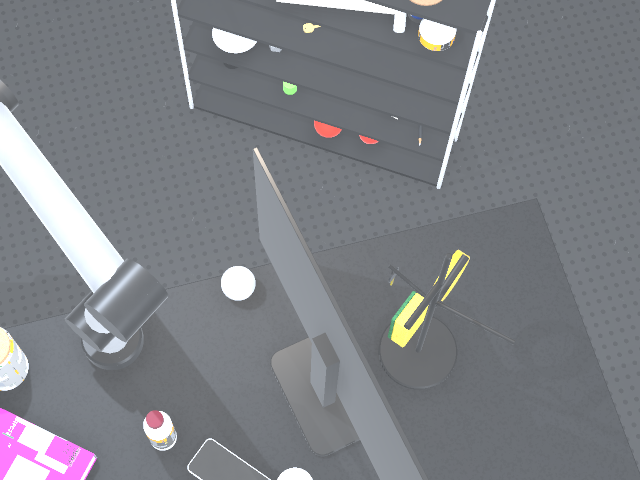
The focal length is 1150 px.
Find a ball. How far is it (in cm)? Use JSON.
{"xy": [238, 283], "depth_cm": 218.8}
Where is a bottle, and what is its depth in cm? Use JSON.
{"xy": [160, 430], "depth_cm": 202.4}
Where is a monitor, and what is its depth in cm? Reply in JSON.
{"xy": [339, 364], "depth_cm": 192.8}
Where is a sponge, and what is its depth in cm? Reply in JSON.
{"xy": [403, 317], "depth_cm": 184.7}
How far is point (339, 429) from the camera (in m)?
2.140
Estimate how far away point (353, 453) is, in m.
2.133
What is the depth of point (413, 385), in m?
2.170
